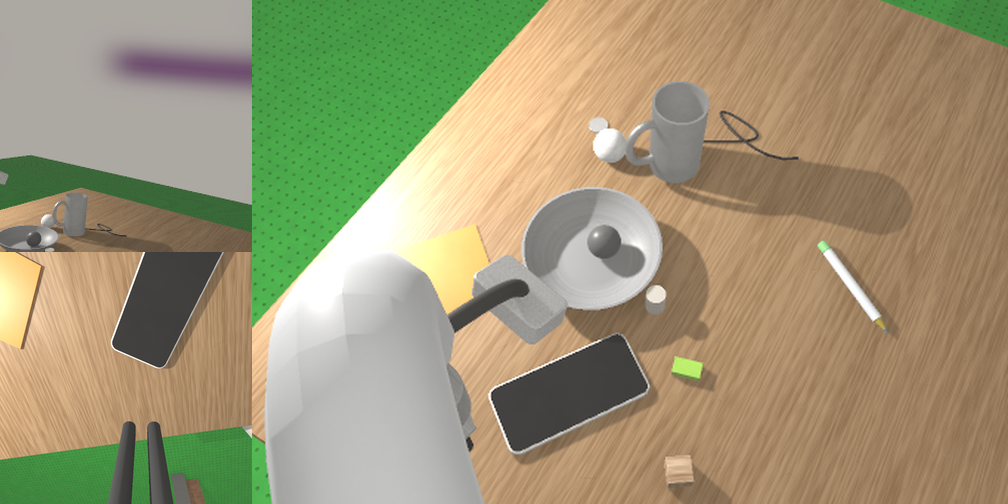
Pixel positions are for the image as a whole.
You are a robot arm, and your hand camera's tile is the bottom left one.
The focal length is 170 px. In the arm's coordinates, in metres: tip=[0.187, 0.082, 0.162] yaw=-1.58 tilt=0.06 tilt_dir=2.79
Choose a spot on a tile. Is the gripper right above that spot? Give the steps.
Tile: at (4, 294)
Spot straight below the gripper: (143, 387)
Gap right in the picture ~ -0.165 m
Gap up in the picture ~ 0.118 m
Picture right, in the arm's axes = (cos(yaw), sin(yaw)) = (cos(-1.58), sin(-1.58)) = (-0.009, -1.000)
Picture up, in the arm's axes = (-sin(yaw), cos(yaw)) = (1.000, -0.009)
Move = gap right * picture right + gap up * picture up = -0.165 * (-0.009, -1.000) + 0.118 * (1.000, -0.009) = (0.119, 0.164) m
New position = tip + move = (0.187, 0.082) + (0.119, 0.164) = (0.306, 0.246) m
Length of the move = sqrt(0.119**2 + 0.164**2) = 0.203 m
Lined up (within 0.02 m)? 0.203 >= 0.02, so no
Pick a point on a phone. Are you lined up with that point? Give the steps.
Phone: at (161, 303)
Spot straight below the gripper: (143, 387)
Gap right in the picture ~ 0.021 m
Gap up in the picture ~ 0.110 m
Picture right, in the arm's axes = (cos(yaw), sin(yaw)) = (cos(-1.58), sin(-1.58)) = (-0.009, -1.000)
Picture up, in the arm's axes = (-sin(yaw), cos(yaw)) = (1.000, -0.009)
Move = gap right * picture right + gap up * picture up = 0.021 * (-0.009, -1.000) + 0.110 * (1.000, -0.009) = (0.110, -0.022) m
New position = tip + move = (0.187, 0.082) + (0.110, -0.022) = (0.297, 0.060) m
Length of the move = sqrt(0.110**2 + (-0.022)**2) = 0.112 m
Lined up (within 0.02 m)? 0.112 >= 0.02, so no
